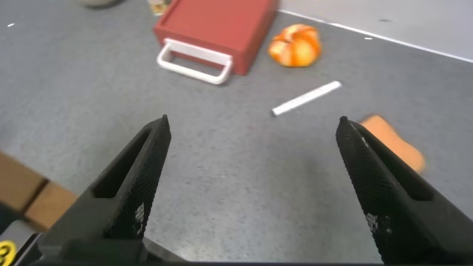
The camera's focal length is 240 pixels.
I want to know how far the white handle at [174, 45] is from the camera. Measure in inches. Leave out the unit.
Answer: 19
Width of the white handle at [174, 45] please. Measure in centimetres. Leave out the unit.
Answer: 6
